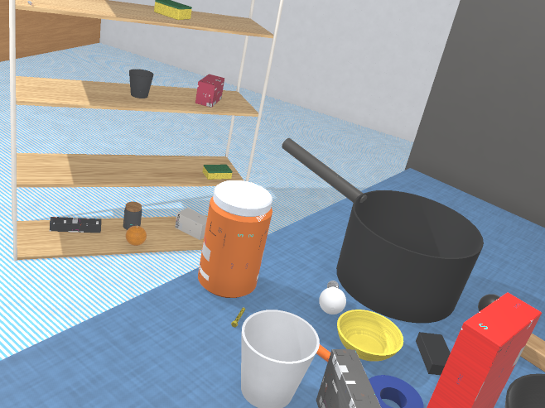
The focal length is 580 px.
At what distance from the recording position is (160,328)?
0.727m

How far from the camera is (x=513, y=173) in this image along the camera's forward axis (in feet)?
4.075

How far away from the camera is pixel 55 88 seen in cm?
197.7

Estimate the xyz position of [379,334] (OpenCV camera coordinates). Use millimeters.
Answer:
(145, 177, 783)

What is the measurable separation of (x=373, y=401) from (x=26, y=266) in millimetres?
1761

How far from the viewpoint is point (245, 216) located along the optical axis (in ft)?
2.446

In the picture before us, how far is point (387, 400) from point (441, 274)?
0.653 ft

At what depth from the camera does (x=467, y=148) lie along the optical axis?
1.292 m

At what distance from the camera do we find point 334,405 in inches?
24.21

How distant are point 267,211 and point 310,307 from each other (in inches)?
6.39

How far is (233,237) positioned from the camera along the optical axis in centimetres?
75.5

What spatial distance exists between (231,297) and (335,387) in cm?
23.4

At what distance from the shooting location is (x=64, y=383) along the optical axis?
62.2 centimetres

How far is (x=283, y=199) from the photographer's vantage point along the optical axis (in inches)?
114.19

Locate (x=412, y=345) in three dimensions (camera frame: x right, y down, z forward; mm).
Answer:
(191, 194, 792)

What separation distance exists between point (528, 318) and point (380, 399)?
19.4 centimetres

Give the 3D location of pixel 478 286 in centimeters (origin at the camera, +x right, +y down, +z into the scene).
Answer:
(34.3, 13.8, 96.3)
